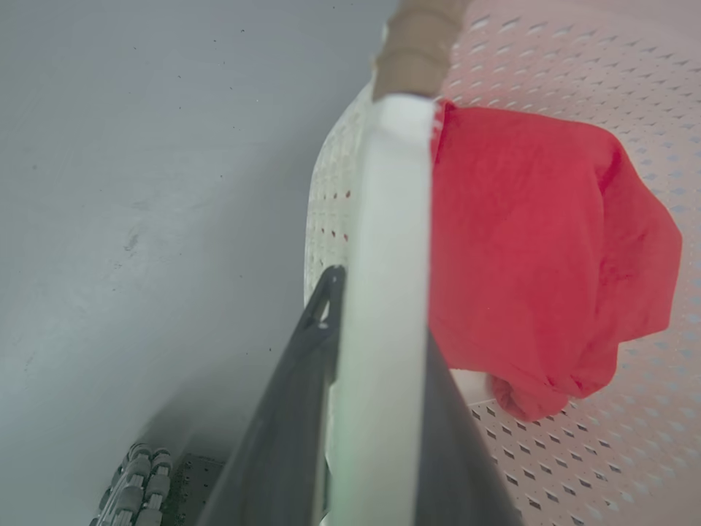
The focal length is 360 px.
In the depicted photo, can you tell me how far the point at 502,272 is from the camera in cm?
18.9

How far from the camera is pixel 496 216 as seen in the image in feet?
0.621

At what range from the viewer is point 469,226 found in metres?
0.191

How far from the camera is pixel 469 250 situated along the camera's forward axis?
0.191 m
